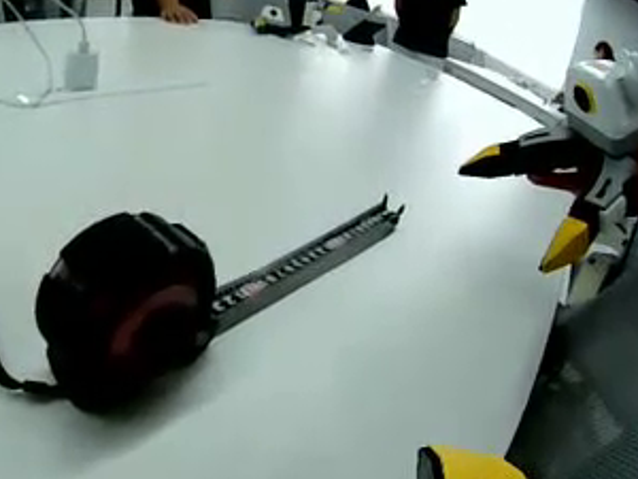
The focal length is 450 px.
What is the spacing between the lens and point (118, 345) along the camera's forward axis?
0.542ft

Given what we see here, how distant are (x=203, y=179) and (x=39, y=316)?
0.260 m

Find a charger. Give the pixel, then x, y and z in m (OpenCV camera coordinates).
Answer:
[81,69], at (-0.297, -0.229, 0.498)

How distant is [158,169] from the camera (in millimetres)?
401

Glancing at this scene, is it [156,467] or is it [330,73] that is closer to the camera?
[156,467]

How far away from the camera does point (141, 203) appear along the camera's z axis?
34.6cm

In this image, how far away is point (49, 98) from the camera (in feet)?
1.558

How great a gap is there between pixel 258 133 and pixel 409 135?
33.6 centimetres

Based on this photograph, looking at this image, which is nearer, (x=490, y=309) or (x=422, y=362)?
(x=422, y=362)

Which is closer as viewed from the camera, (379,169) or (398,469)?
(398,469)

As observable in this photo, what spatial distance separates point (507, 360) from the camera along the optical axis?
33.5cm

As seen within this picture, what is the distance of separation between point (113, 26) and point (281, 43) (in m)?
0.489

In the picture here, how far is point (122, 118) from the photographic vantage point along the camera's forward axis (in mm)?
481

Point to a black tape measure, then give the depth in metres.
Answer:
(128, 311), 0.161 metres

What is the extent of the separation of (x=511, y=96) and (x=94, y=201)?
277.8 cm

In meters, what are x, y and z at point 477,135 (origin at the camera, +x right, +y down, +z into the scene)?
(0.384, -0.236, 0.995)

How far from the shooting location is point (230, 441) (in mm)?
206

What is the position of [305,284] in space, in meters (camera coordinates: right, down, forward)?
(-0.010, 0.032, 0.325)

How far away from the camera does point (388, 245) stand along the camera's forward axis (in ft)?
1.371
